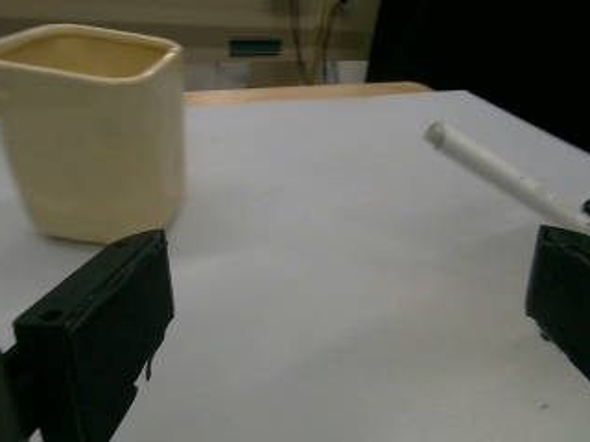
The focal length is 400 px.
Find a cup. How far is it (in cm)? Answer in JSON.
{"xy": [82, 83], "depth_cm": 18.2}
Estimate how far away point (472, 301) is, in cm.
26.6
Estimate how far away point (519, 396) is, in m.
0.21
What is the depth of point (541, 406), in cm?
21.0
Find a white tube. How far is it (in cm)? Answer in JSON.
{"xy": [450, 142], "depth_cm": 18.6}
